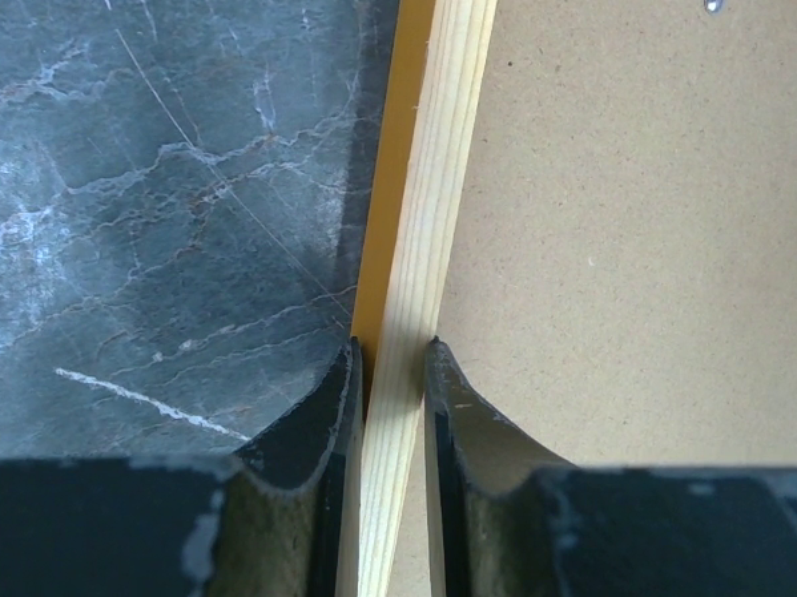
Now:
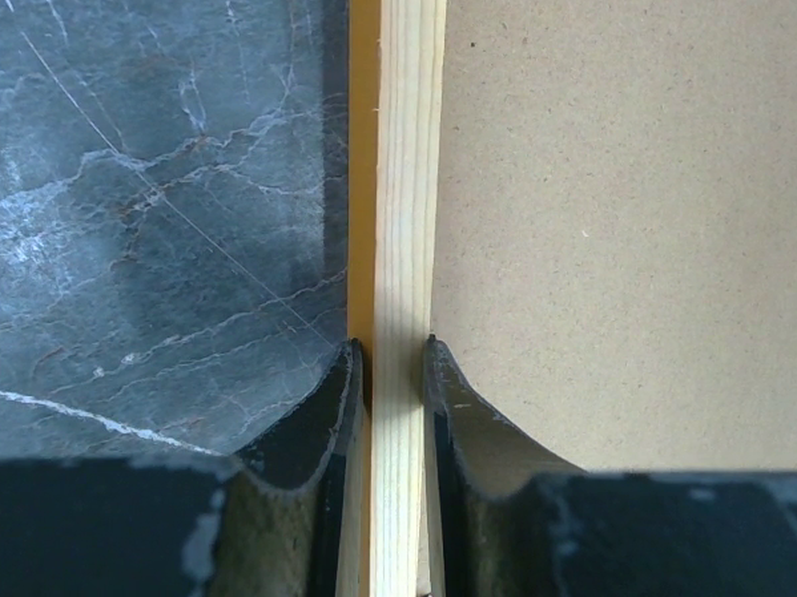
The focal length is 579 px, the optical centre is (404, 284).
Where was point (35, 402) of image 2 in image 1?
[96, 383]
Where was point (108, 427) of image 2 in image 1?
[161, 411]
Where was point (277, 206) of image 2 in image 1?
[334, 205]
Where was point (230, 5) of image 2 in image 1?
[306, 13]
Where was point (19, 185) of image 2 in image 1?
[100, 172]
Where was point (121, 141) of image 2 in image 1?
[197, 135]
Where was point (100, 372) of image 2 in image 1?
[159, 357]
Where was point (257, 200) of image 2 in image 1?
[316, 198]
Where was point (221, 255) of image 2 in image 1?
[279, 249]
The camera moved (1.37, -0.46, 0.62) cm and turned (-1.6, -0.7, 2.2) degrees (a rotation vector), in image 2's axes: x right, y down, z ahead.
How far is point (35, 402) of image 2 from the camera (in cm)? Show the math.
In image 1: (96, 383)
Lens distortion: small
Corrected for the turn = (96, 383) rotated by (1.6, 0.7, -2.2) degrees = (110, 377)
Disparity in x = 110 - 35 = 75 px
Pixels from centre = 110 - 404 = -294 px
Depth = (focal length × move right - pixels from centre × move ahead) / disparity = (579 × 1.37 - (-294) × 0.62) / 75 = (793.23 - (-182.28)) / 75 = 975.51 / 75 = 13.0 cm
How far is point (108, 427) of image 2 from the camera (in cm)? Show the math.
In image 1: (161, 411)
Lens distortion: small
Corrected for the turn = (161, 411) rotated by (1.6, 0.7, -2.2) degrees = (175, 403)
Disparity in x = 175 - 108 = 67 px
Pixels from centre = 175 - 404 = -229 px
Depth = (focal length × move right - pixels from centre × move ahead) / disparity = (579 × 1.37 - (-229) × 0.62) / 67 = (793.23 - (-141.98)) / 67 = 935.21 / 67 = 14.0 cm
